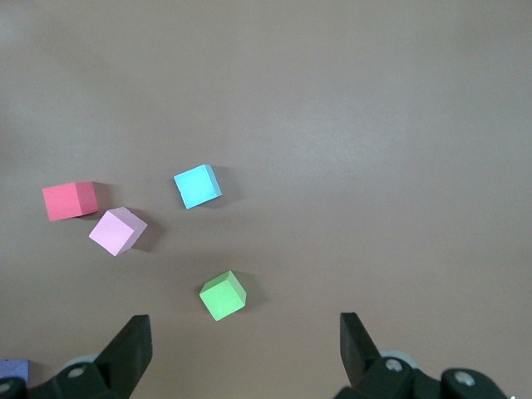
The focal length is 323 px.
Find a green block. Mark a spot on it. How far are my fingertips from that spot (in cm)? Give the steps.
Where the fingertips would meet: pixel (246, 317), depth ≈ 16.4 cm
Green block: pixel (223, 295), depth ≈ 57.3 cm
Forward = object depth − fingertip depth = 57.3 − 16.4 = 40.9 cm
Right of the fingertips ≈ -6.9 cm
Down from the fingertips ≈ 10.9 cm
Total distance = √(forward² + right² + down²) = √(40.9² + (-6.9)² + 10.9²) = 42.9 cm
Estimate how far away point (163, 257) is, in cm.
63.0
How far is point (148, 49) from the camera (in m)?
0.595
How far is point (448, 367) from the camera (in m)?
0.647
